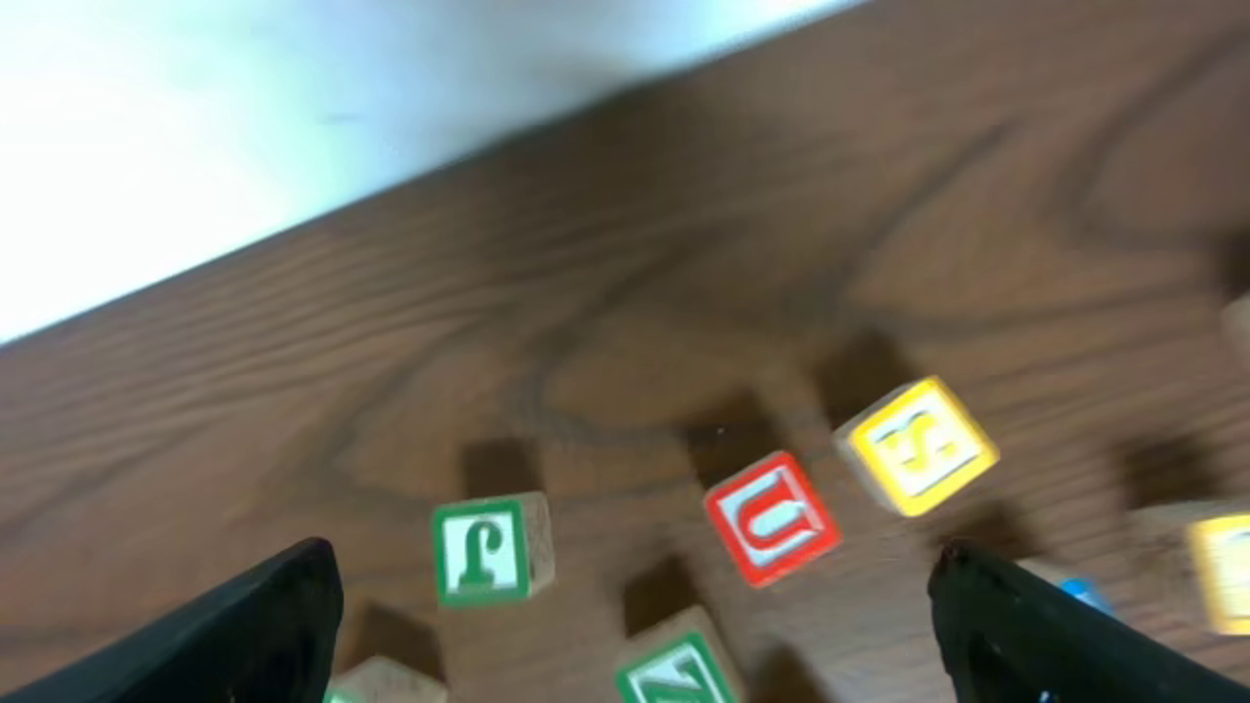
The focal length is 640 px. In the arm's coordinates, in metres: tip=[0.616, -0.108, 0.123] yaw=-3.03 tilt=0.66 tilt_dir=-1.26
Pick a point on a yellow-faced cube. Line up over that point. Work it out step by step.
Yellow-faced cube: pixel (1221, 534)
Going straight down, the gripper lands at: (680, 518)
Error right in the picture ≈ 0.147 m
Error up in the picture ≈ 0.002 m
Picture right, in the arm's axes = (cos(yaw), sin(yaw)) = (cos(-3.03), sin(-3.03)) = (-0.994, -0.111)
Picture up, in the arm's axes = (-sin(yaw), cos(yaw)) = (0.111, -0.994)
Move = error right × picture right + error up × picture up = 0.147 × (-0.994, -0.111) + 0.002 × (0.111, -0.994) = (-0.146, -0.018) m
Goal = tip + move = (0.616, -0.108) + (-0.146, -0.018) = (0.470, -0.126) m
Distance to move = √((-0.146)² + (-0.018)²) = 0.147 m
Lined up before the move (within 0.02 m)? 0.147 ≥ 0.02, so no
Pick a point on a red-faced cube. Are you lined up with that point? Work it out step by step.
Red-faced cube: pixel (778, 530)
Going straight down, the gripper lands at: (680, 518)
Error right in the picture ≈ 0.030 m
Error up in the picture ≈ 0.000 m
Picture right, in the arm's axes = (cos(yaw), sin(yaw)) = (cos(-3.03), sin(-3.03)) = (-0.994, -0.111)
Picture up, in the arm's axes = (-sin(yaw), cos(yaw)) = (0.111, -0.994)
Move = error right × picture right + error up × picture up = 0.030 × (-0.994, -0.111) + 0.000 × (0.111, -0.994) = (-0.030, -0.003) m
Goal = tip + move = (0.616, -0.108) + (-0.030, -0.003) = (0.586, -0.111) m
Distance to move = √((-0.030)² + (-0.003)²) = 0.030 m
Lined up (within 0.02 m)? 0.030 ≥ 0.02, so no
